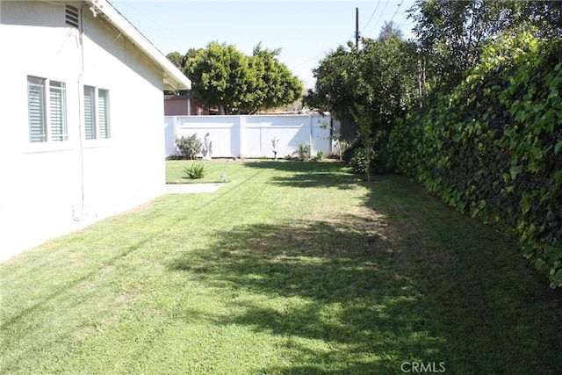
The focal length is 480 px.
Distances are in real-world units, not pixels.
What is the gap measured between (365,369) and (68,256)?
4.23 m

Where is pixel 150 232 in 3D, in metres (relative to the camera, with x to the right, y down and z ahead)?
(-1.99, 0.68, 7.34)

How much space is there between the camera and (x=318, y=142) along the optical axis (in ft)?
71.2

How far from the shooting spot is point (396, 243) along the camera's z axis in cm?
643

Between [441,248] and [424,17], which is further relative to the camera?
[424,17]

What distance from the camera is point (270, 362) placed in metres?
3.36

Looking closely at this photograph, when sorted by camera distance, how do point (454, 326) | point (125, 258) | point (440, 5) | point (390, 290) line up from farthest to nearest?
point (440, 5) > point (125, 258) > point (390, 290) > point (454, 326)

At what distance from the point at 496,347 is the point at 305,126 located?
18.7 metres

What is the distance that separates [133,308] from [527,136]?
13.5 ft

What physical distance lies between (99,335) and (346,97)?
14.5 metres

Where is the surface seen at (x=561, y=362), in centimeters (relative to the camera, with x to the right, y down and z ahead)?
(189, 117, 323)

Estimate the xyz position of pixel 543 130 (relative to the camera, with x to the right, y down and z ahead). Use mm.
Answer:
(2433, -530, 4465)

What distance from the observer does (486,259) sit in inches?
215

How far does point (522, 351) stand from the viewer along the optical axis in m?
3.39

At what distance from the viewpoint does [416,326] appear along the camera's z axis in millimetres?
3893

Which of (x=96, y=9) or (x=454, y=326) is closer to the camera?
(x=454, y=326)

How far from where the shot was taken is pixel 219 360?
3389 millimetres

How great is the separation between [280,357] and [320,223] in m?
4.50

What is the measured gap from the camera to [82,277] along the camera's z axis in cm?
516

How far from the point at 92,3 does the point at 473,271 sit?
21.7 ft

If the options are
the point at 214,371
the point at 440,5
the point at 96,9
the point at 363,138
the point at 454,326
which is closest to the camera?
the point at 214,371

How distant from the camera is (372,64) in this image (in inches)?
599

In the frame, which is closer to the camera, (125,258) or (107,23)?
(125,258)
